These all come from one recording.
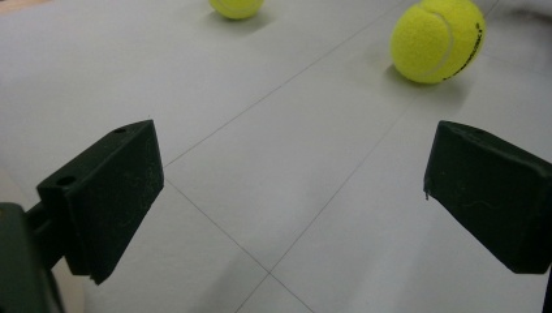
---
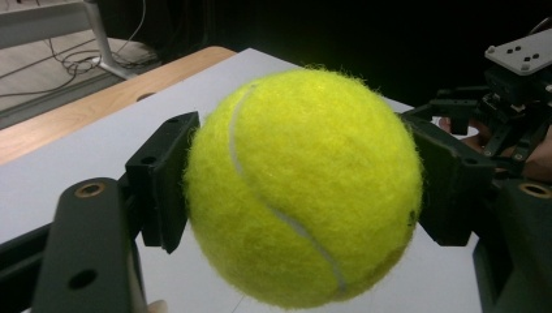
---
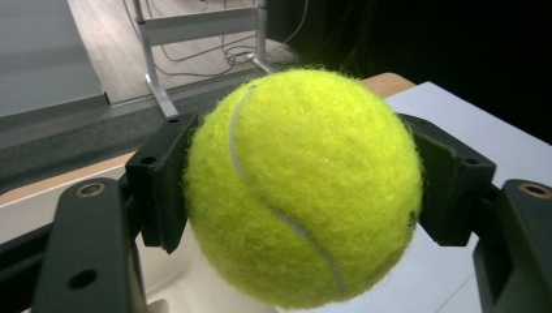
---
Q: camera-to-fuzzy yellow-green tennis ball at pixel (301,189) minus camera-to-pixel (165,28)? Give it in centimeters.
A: -149.7 cm
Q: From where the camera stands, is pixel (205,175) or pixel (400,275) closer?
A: pixel (205,175)
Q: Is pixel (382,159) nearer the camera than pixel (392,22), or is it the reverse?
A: pixel (382,159)
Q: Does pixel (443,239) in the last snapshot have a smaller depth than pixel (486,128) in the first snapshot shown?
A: yep
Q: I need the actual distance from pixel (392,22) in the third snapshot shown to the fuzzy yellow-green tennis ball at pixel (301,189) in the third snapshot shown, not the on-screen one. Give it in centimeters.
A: 161.8 cm
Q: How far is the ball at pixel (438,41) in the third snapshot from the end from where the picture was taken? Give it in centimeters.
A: 20.2 cm
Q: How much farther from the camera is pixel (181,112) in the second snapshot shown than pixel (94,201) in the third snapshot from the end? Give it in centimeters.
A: 34.7 cm
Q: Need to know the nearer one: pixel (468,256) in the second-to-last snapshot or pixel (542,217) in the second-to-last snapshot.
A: pixel (542,217) in the second-to-last snapshot
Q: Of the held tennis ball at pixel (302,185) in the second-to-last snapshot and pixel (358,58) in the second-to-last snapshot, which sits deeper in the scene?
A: pixel (358,58) in the second-to-last snapshot
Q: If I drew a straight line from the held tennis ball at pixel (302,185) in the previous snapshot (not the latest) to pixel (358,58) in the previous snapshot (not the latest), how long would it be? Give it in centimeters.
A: 113.9 cm
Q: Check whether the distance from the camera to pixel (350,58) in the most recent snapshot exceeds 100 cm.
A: yep
